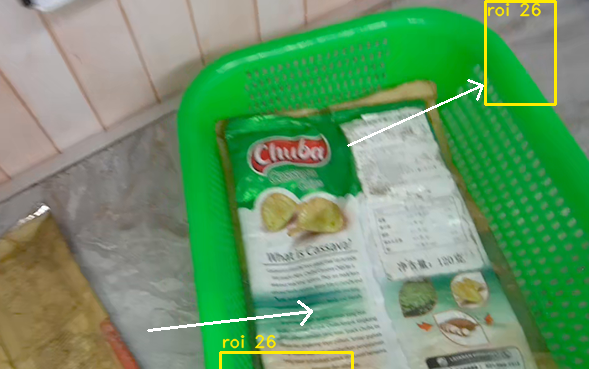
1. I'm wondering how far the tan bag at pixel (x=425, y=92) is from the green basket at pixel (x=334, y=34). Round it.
approximately 4 in
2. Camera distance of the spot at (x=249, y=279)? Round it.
approximately 13 in
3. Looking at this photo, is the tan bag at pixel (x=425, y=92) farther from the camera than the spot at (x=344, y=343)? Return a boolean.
true
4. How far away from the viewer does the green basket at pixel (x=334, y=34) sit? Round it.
approximately 15 in
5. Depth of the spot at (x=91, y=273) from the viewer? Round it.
approximately 15 in
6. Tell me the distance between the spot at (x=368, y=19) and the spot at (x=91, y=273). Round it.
approximately 13 in
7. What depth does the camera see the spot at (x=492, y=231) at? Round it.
approximately 15 in
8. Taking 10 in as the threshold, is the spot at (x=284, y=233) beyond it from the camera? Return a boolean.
true
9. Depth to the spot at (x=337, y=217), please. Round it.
approximately 15 in
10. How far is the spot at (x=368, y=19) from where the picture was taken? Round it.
approximately 15 in
